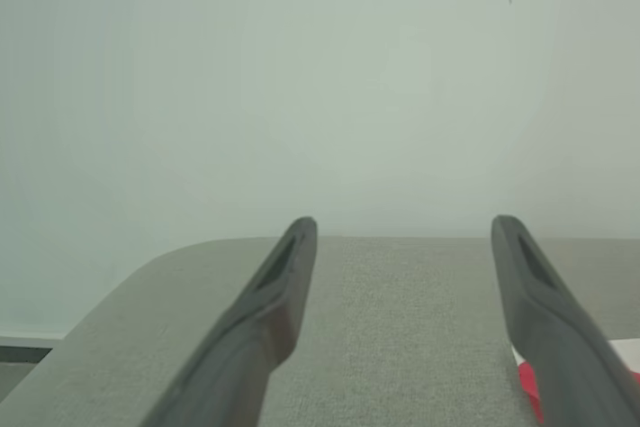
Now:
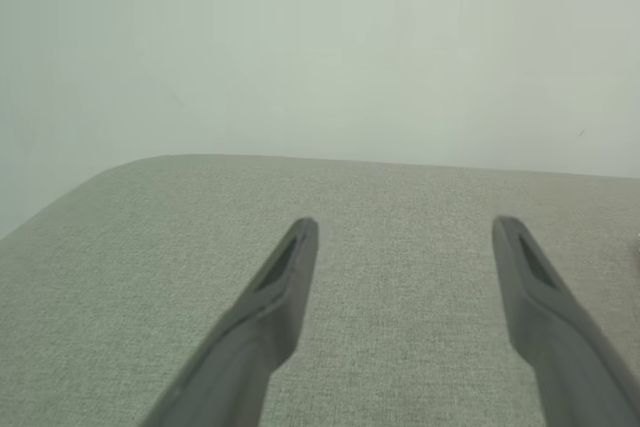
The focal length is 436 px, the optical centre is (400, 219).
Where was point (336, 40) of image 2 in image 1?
[372, 114]
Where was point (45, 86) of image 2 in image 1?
[85, 170]
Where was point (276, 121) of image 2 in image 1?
[314, 194]
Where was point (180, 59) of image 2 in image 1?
[217, 140]
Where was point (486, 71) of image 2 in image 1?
[525, 135]
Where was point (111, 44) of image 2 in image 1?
[149, 129]
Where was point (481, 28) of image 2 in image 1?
[518, 94]
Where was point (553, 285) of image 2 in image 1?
on the gripper
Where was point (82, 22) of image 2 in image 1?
[121, 108]
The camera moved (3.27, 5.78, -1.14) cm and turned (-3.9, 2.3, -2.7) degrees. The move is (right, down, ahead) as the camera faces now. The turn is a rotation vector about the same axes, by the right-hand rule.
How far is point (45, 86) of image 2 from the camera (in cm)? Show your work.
Same point in image 1: (85, 170)
Lens distortion: too large to triangulate
Estimated depth ≈ 59.6 cm
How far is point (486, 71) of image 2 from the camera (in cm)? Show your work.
Same point in image 1: (525, 135)
Lens distortion: small
Corrected for the turn = (525, 135) rotated by (3.9, -2.3, 2.7) degrees = (513, 111)
Parallax in y = 111 - 71 = 40 px
Pixels from centre = 111 - 219 = -108 px
Depth = (focal length × move down - pixels from centre × move ahead) / parallax = (436 × 5.78 - (-108) × (-1.14)) / 40 = (2520.08 - 123.12) / 40 = 2396.96 / 40 = 59.9 cm
